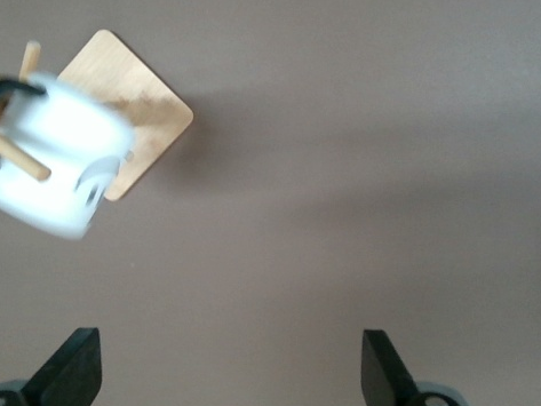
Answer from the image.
[request] Work out how far the spot at pixel (358, 18) is from the camera's viewpoint. [inches] Answer in a sentence.
[reply] From the lens, the spot at pixel (358, 18) is about 21.6 inches away.
[request] Work out how far the spot at pixel (196, 260) is from the camera's viewpoint. [inches] Answer in a sentence.
[reply] From the lens, the spot at pixel (196, 260) is about 23.6 inches away.
[request] Work out how far the spot at pixel (149, 48) is from the camera's viewpoint. [inches] Answer in a sentence.
[reply] From the lens, the spot at pixel (149, 48) is about 21.8 inches away.
[request] Work out how far the spot at pixel (374, 325) is from the camera's viewpoint. [inches] Answer in a sentence.
[reply] From the lens, the spot at pixel (374, 325) is about 24.2 inches away.
[request] Work out how far the spot at pixel (297, 119) is from the camera's viewpoint. [inches] Answer in a sentence.
[reply] From the lens, the spot at pixel (297, 119) is about 22.4 inches away.
